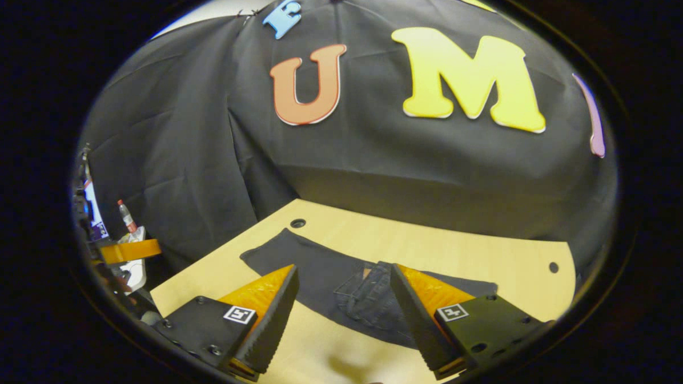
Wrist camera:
Q1. Who is nearer to the camera, the spot at pixel x=197, y=226 or the wooden table located at x=433, y=246?
A1. The wooden table located at x=433, y=246.

Q2. Who is nearer to the camera, the spot at pixel x=250, y=120 or the spot at pixel x=308, y=327?
A2. The spot at pixel x=308, y=327.

Q3. Who is nearer to the camera, the spot at pixel x=360, y=138 or the spot at pixel x=199, y=245?
A3. The spot at pixel x=360, y=138.

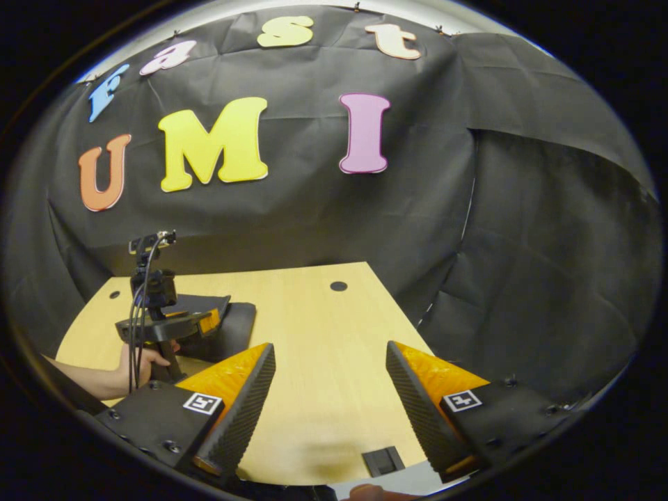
Q4. Who is nearer to the camera, the spot at pixel x=418, y=149 or the jeans located at x=233, y=323?
A4. The jeans located at x=233, y=323.

Q5. Who is nearer to the camera, the spot at pixel x=415, y=285 or the spot at pixel x=516, y=280?
A5. The spot at pixel x=516, y=280.

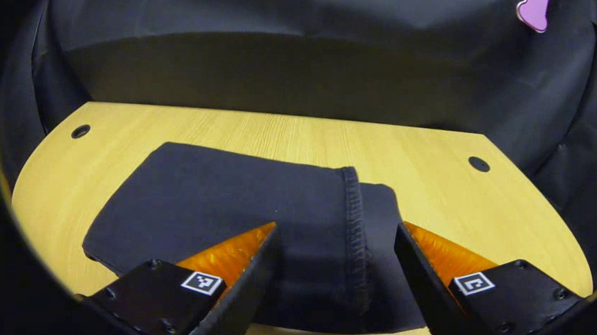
Q6. Who is nearer to the camera, the spot at pixel x=482, y=94 or the spot at pixel x=474, y=20?
A6. The spot at pixel x=474, y=20.

Q7. Who is nearer to the camera, the spot at pixel x=535, y=122 or the wooden table located at x=494, y=213?
A7. The wooden table located at x=494, y=213.

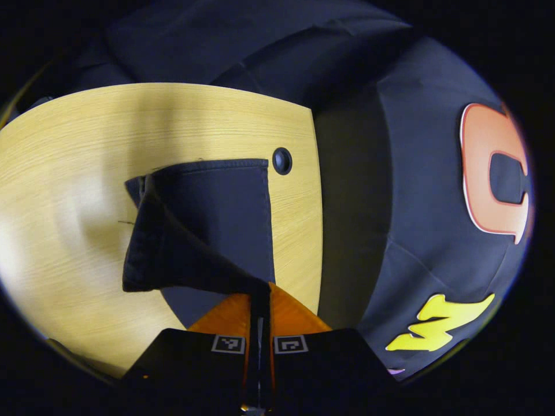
Q8. Who is nearer to the camera, the stitched cuff hem located at x=211, y=165 or the spot at pixel x=421, y=177?
A8. The stitched cuff hem located at x=211, y=165.

Q9. Who is nearer to the camera, the spot at pixel x=391, y=205 or the spot at pixel x=324, y=162?
A9. The spot at pixel x=391, y=205.

